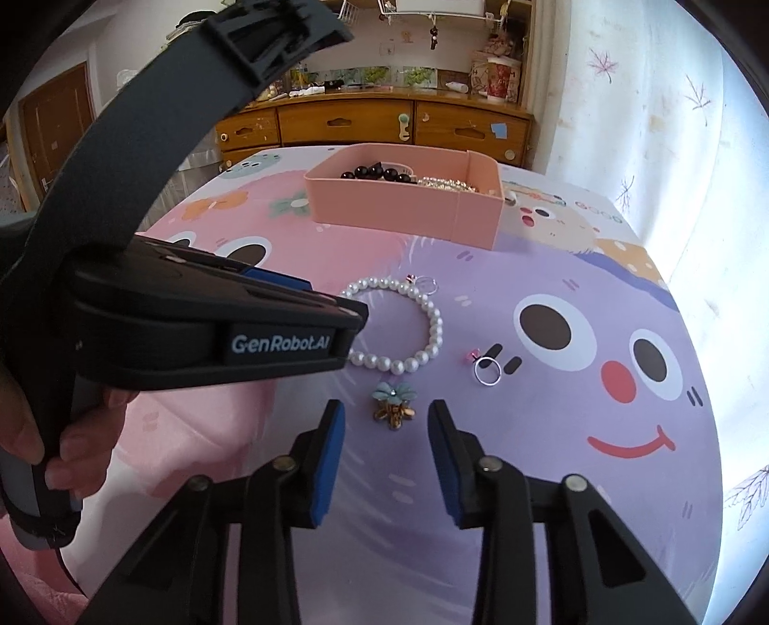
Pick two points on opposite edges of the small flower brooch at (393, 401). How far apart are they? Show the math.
Real span ≈ 2.2 cm
Opposite edges: (393, 386), (393, 430)
Apparent span = 430 - 386 = 44 px
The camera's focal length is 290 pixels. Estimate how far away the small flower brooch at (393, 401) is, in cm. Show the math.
Depth = focal length * real span / apparent span = 290 * 2.2 / 44 = 14.5 cm
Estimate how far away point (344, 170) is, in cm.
29.8
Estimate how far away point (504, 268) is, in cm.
21.8
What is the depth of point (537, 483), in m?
0.068
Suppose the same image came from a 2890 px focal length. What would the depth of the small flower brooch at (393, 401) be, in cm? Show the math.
Depth = focal length * real span / apparent span = 2890 * 2.2 / 44 = 144.5 cm
